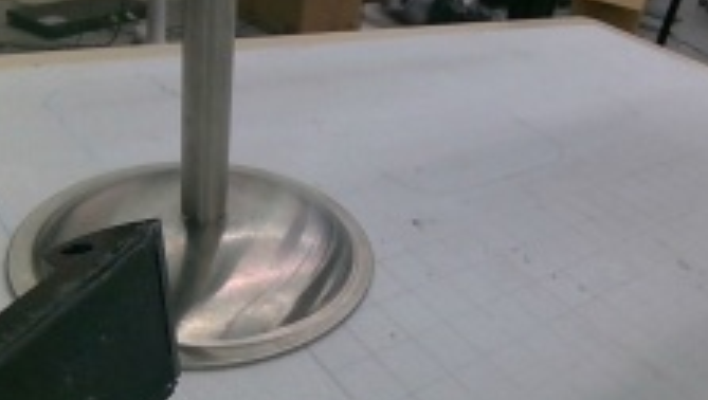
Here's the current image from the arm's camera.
<question>Distance of the spot at pixel (541, 49) from the lens? Tell me briefly.</question>
<answer>About 26.8 inches from the camera.</answer>
<question>Work out which of the spot at pixel (547, 217) and the spot at pixel (255, 357) is closer to the camera. Tell me briefly.</question>
<answer>Should be the spot at pixel (255, 357).</answer>
<question>Tell me: the spot at pixel (503, 30) or the spot at pixel (61, 71), which is nearer the camera? Tell me briefly.</question>
<answer>The spot at pixel (61, 71).</answer>
<question>In this picture, how far from the camera is the spot at pixel (163, 103)? Tell me briefly.</question>
<answer>17.3 inches or so.</answer>
